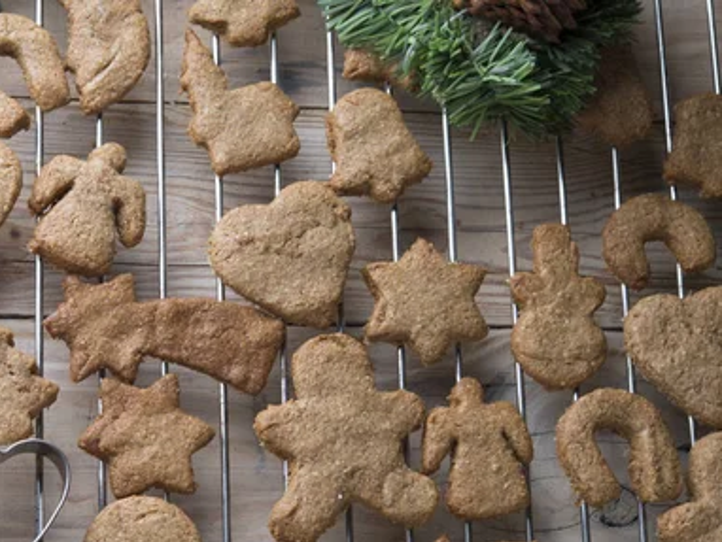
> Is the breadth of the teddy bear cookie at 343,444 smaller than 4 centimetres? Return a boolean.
False
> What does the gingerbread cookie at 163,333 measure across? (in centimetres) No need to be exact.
4 centimetres
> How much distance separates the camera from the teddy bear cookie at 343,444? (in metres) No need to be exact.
0.92 metres
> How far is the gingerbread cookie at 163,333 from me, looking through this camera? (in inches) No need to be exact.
37 inches
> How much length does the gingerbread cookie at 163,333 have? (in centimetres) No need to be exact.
10 centimetres
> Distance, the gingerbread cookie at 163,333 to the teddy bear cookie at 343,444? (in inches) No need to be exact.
4 inches
